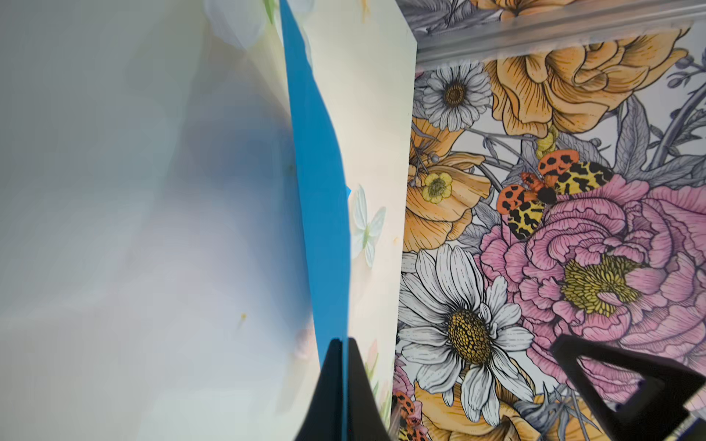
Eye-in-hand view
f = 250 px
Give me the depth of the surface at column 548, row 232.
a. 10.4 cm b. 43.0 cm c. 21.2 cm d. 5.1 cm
b
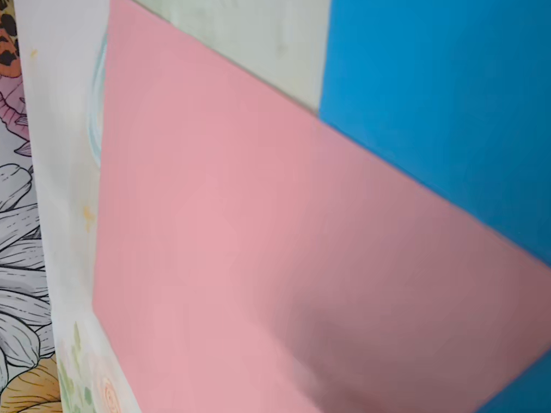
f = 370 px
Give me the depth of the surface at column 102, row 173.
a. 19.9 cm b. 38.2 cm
a
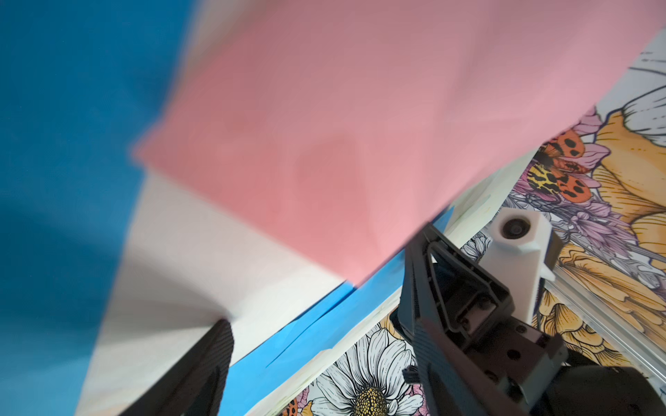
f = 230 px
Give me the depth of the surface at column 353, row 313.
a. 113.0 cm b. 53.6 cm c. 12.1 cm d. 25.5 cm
d
